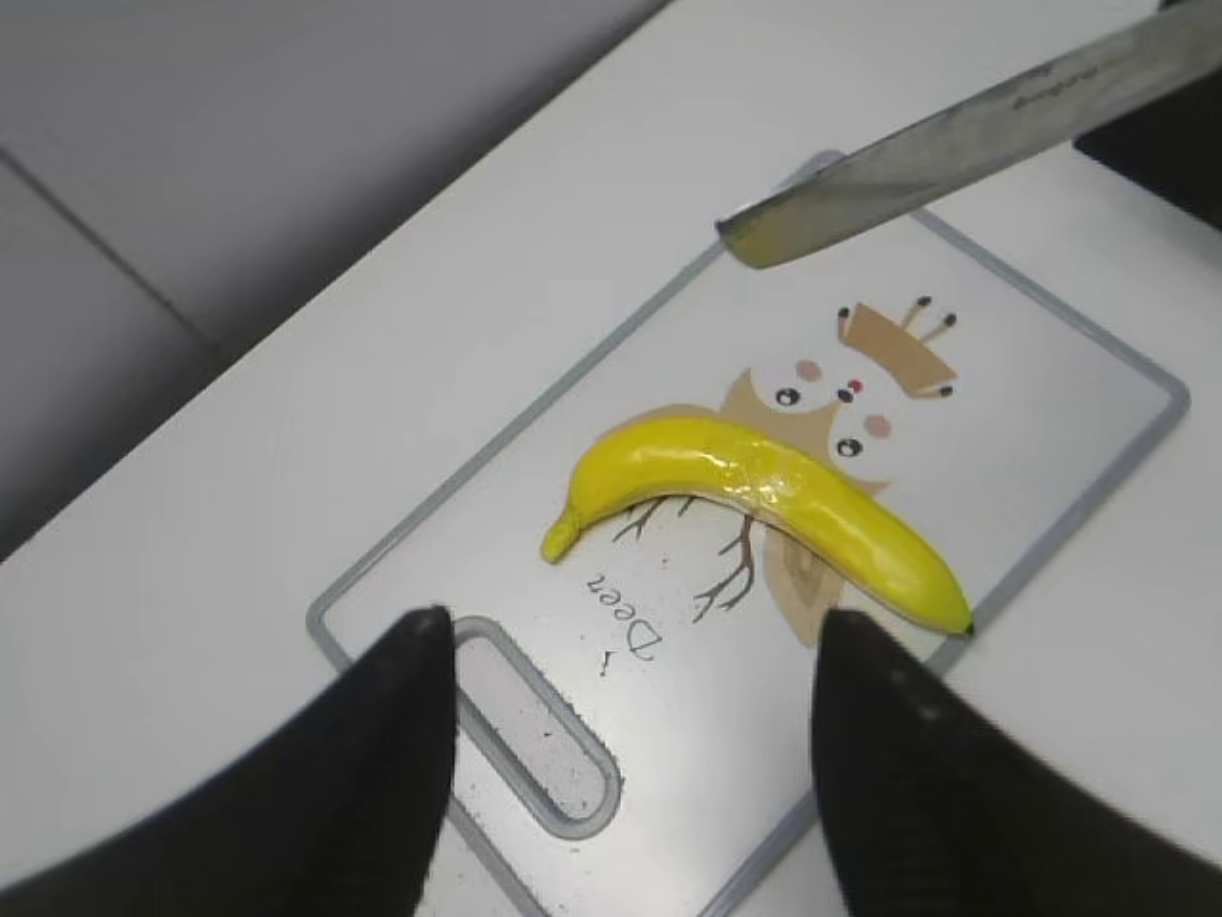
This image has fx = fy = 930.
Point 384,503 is 0 millimeters above the table.
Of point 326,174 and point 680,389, point 680,389 is lower.
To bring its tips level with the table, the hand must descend 291 millimeters.
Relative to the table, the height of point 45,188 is 121 millimeters.
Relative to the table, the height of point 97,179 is 110 millimeters.
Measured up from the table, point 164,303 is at 31 millimeters.
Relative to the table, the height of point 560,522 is 19 millimeters.
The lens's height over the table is 413 millimeters.
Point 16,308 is 84 millimeters above the table.
